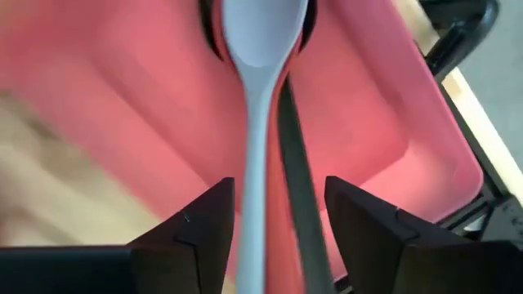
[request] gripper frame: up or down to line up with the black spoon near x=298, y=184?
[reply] down
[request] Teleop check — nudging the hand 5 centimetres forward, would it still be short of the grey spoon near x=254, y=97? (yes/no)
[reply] Yes
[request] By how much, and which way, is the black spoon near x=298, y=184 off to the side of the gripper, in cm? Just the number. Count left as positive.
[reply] -1.6
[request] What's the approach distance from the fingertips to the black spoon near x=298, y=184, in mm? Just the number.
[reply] 67
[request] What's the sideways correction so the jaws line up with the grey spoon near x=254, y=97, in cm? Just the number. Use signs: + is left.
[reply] +1.4
